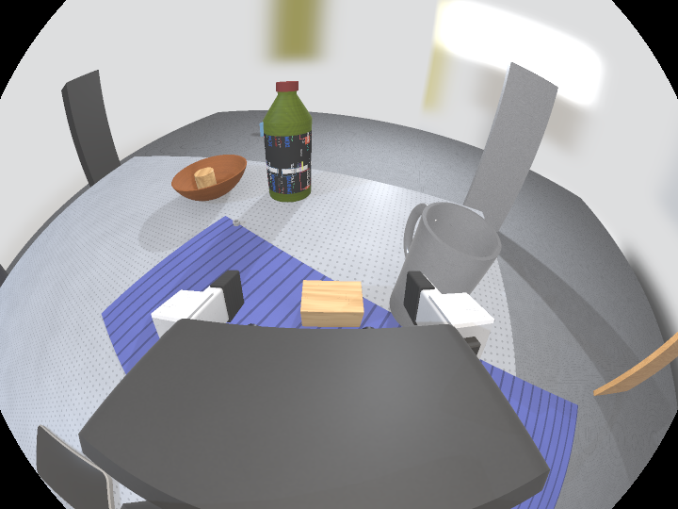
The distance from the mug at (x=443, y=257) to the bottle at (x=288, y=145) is 24.1 cm.
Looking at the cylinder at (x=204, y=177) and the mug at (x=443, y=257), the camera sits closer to the mug.
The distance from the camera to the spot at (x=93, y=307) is 17.4 cm.
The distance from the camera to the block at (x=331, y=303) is 19.0 cm.
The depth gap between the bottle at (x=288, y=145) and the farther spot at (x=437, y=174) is 197.9 cm.
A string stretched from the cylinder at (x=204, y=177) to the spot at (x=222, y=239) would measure 13.9 cm.
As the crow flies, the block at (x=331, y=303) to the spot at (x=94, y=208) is 60.9 cm.
